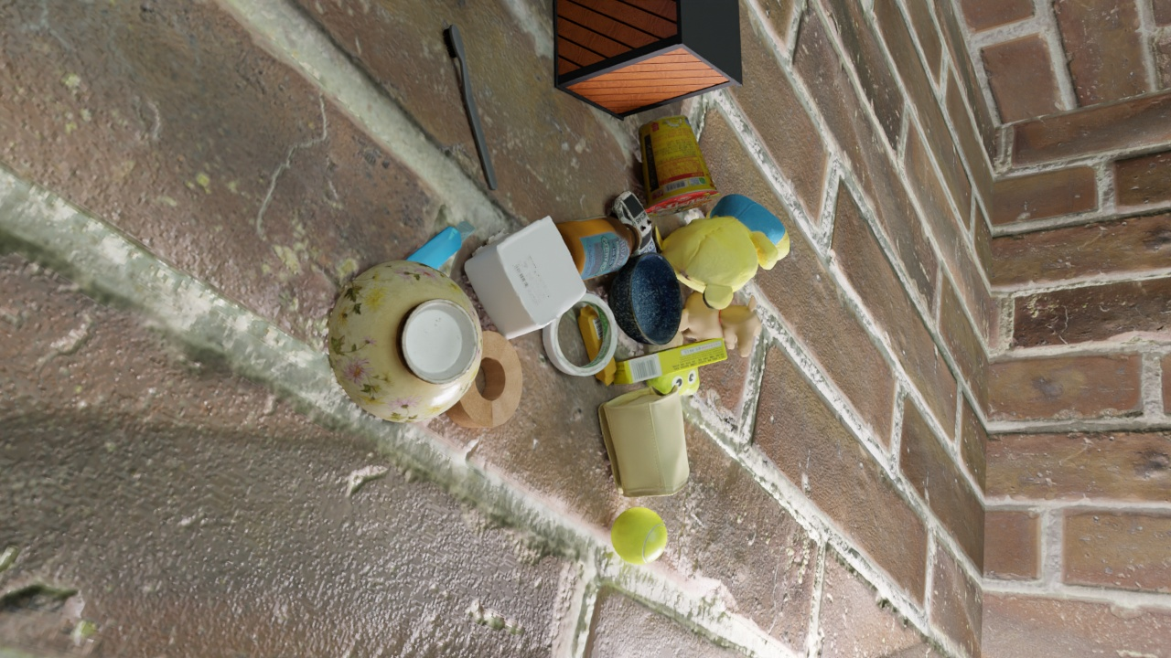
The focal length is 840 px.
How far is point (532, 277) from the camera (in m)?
0.817
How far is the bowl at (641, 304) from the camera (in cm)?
102.6
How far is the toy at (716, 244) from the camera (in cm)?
114.0
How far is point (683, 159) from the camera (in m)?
1.052
